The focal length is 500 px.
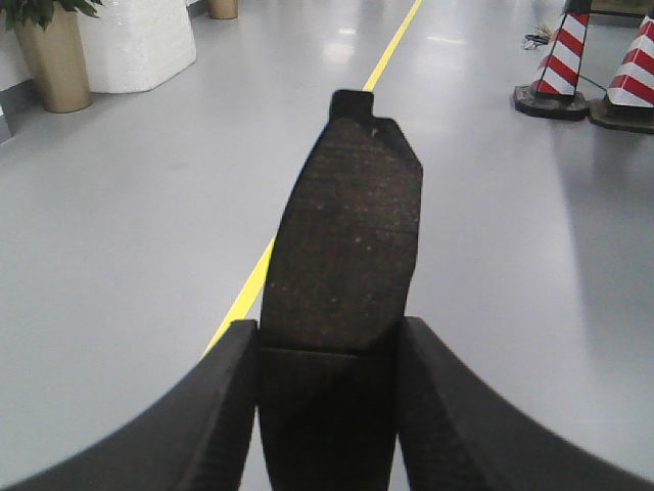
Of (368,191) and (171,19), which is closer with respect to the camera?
(368,191)

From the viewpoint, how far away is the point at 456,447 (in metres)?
0.078

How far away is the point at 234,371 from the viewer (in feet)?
0.335

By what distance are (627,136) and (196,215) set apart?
85.33 inches

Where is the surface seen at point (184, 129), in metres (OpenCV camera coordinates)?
(-0.705, -0.500, 2.533)

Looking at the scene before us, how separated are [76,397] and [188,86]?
2.179 meters

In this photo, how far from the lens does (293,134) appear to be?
250.7 centimetres

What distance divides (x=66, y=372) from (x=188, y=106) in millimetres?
1780

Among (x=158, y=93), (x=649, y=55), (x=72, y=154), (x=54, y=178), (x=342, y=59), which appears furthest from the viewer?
(x=342, y=59)

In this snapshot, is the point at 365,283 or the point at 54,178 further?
the point at 54,178

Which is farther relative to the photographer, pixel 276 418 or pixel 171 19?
pixel 171 19

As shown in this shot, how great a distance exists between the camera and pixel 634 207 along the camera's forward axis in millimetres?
2051

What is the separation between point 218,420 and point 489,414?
0.045 m

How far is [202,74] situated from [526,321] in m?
2.501

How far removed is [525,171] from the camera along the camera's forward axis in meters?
2.262

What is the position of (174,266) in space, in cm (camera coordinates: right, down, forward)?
(-49.9, 12.3, 167.1)

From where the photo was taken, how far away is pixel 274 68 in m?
3.317

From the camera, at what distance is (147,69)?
2.856m

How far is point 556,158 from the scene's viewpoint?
2377 mm

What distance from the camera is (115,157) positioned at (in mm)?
2285

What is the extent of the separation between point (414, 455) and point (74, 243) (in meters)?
1.881

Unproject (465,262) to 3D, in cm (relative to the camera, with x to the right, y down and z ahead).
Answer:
(48.2, 11.4, 173.9)

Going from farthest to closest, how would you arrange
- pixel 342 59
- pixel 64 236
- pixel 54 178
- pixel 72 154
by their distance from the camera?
pixel 342 59
pixel 72 154
pixel 54 178
pixel 64 236
